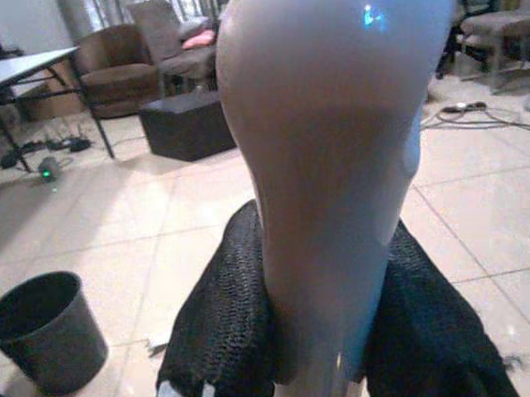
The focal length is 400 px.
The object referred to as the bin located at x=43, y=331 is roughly 305mm long.
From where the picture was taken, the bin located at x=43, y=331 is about 870mm away.
